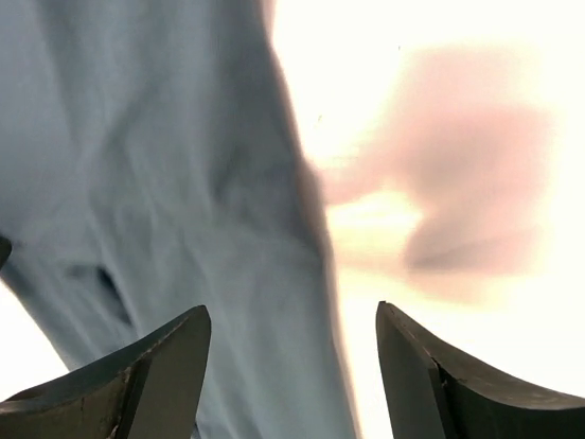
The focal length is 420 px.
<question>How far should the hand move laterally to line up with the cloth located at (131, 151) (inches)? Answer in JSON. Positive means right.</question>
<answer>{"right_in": -2.6}</answer>
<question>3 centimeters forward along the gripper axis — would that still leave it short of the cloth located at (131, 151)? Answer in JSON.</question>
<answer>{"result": true}</answer>
